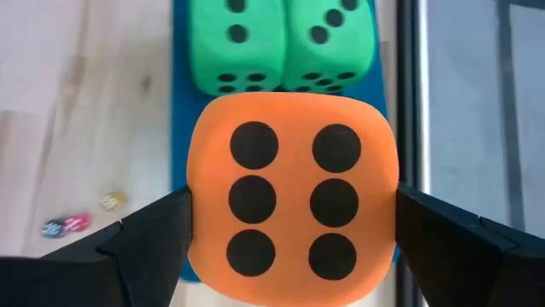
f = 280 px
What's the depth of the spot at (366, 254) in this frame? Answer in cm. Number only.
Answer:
9.9
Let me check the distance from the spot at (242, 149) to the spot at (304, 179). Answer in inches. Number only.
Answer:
1.0
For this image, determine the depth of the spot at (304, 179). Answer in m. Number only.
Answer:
0.098
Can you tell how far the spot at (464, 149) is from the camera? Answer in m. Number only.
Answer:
1.294
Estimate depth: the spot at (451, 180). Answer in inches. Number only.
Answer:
49.6
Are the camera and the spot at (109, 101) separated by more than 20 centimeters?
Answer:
yes
